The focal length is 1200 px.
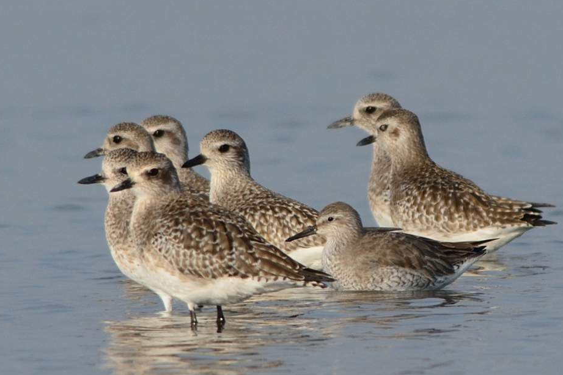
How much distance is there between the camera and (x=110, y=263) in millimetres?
16360

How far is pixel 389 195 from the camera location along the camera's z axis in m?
17.5

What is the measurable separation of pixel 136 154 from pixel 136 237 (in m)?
1.34

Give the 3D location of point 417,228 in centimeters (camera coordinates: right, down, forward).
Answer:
(187, 56, 1657)

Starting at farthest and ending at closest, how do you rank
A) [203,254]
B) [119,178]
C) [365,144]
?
[365,144], [119,178], [203,254]

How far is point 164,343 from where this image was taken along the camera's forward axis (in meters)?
11.9

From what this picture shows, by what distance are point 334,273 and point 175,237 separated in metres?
3.00

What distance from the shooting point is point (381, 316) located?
12.9m

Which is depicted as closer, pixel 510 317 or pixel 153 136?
pixel 510 317

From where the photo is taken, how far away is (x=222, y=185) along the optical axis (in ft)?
52.7

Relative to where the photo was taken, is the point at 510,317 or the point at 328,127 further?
the point at 328,127

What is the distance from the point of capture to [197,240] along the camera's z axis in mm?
12075

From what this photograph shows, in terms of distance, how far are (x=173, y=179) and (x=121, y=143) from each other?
161 inches

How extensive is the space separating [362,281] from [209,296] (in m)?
2.75

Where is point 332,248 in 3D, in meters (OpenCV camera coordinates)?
(0.63, 0.74, 14.69)

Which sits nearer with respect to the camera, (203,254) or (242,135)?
(203,254)

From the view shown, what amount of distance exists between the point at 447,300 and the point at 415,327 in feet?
5.28

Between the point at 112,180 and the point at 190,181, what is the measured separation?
12.1ft

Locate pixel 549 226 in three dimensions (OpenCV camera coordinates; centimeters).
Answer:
(420, 61, 1885)

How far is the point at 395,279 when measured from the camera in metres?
14.3

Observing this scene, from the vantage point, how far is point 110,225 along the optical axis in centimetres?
1386

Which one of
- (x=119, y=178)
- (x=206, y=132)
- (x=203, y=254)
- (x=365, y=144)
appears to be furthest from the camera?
(x=206, y=132)

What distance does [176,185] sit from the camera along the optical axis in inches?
510
